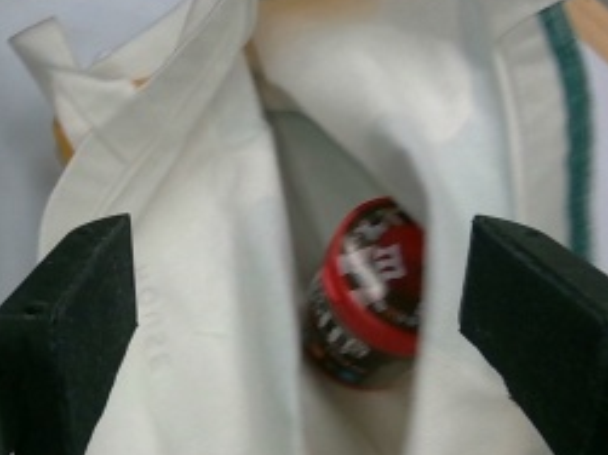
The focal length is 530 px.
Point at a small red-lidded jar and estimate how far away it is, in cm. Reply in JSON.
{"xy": [362, 320], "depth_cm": 19.5}
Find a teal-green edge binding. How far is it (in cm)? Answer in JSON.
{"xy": [553, 18], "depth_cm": 20.9}
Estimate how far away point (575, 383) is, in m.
0.073
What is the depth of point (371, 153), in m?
0.232
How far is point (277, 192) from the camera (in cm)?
27.2
